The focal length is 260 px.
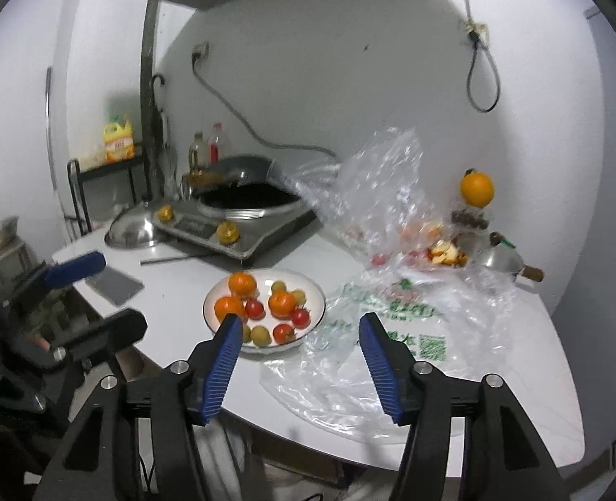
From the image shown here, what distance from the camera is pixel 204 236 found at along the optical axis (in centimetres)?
47.0

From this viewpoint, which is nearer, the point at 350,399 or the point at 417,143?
the point at 350,399

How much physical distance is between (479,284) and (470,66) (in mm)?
629

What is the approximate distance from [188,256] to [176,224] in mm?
77

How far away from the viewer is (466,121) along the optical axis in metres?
0.560

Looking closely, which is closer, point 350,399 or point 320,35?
point 350,399

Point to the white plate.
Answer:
[318,297]

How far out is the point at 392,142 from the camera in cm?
45.1

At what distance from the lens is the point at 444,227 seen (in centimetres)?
56.0

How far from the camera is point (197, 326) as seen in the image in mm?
347

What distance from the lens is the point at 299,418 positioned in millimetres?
231

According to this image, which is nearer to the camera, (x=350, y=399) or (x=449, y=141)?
(x=350, y=399)

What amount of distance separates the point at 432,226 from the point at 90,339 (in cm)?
62.7

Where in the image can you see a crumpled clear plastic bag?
(459, 328)

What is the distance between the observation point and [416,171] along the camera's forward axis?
1.576 ft

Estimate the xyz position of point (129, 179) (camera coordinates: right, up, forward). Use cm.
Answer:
(-92.3, 36.9, 105.2)

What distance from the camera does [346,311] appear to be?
14.96 inches

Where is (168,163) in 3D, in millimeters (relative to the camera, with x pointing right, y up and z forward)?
(-649, 408, 1011)

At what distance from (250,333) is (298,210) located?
327mm
